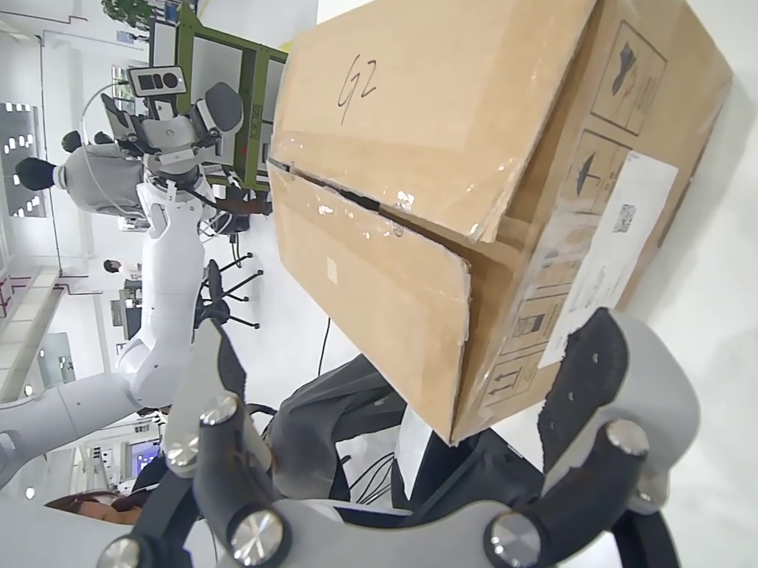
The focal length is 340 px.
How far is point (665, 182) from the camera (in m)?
0.198
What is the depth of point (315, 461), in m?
0.949
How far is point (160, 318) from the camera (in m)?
0.553
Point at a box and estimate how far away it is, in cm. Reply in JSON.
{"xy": [489, 142], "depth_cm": 13.9}
